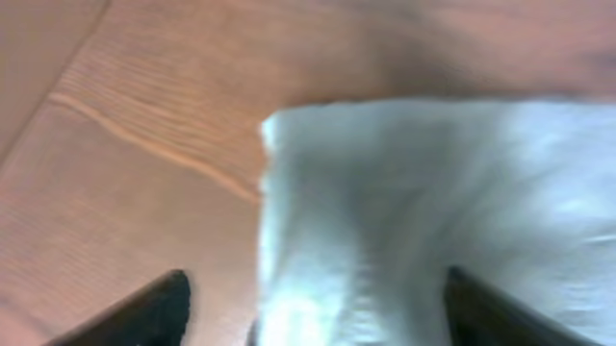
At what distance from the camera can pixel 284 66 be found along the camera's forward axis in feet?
1.08

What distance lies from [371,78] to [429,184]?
0.394 feet

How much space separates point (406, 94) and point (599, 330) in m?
0.25

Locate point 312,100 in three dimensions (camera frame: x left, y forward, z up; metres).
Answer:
(-0.002, 0.315, 0.074)

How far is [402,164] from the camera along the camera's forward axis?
0.941 ft

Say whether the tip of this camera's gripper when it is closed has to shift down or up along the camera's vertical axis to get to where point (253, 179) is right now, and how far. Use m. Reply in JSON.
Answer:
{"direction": "up", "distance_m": 0.028}

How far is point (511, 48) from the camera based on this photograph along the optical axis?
30.8cm

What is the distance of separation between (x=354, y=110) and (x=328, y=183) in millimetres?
77

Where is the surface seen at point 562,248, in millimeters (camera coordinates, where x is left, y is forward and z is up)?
(-210, 258, -62)

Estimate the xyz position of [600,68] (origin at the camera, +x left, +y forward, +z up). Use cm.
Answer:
(-27.6, 29.5, 10.0)

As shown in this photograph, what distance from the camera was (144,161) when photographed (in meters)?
0.32

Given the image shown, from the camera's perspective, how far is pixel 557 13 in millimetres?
313

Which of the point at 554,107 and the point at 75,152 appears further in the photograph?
the point at 75,152

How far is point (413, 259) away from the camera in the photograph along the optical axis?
0.889ft

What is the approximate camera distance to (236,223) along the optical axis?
29.3 cm

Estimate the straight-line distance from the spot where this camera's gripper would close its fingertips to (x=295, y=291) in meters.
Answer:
0.19

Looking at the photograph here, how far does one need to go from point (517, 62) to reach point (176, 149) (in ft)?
1.15

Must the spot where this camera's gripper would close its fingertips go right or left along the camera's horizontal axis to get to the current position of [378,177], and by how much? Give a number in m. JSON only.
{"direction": "right", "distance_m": 0.064}

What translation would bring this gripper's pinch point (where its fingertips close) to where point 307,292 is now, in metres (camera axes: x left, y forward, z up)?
(0.001, 0.172, -0.068)

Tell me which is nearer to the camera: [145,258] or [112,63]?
[145,258]

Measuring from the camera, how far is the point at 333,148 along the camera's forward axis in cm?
29.3

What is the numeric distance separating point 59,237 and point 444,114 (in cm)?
39.3

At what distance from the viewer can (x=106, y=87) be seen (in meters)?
0.34

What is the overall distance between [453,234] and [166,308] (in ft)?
0.83
